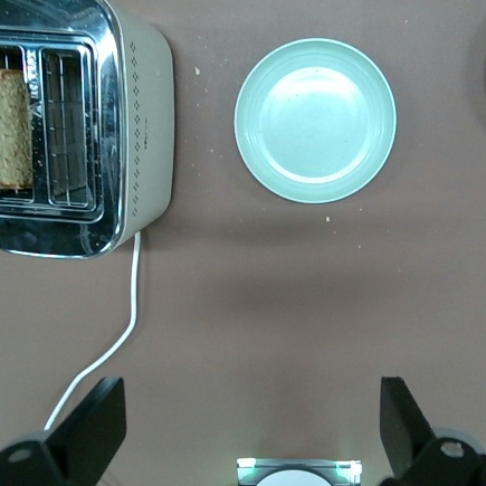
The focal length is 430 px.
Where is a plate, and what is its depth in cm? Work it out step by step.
Location: (316, 114)
Edges: (315, 38), (315, 202)
Apparent span = 202 − 38 = 164 px
True span ≈ 20.0 cm
Distance from the camera = focal length × true span / apparent span = 430 × 20.0 / 164 = 52.4 cm
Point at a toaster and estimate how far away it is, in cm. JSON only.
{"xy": [95, 64], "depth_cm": 37.5}
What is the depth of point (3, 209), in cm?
40.5
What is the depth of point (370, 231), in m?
0.588
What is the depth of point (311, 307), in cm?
61.7
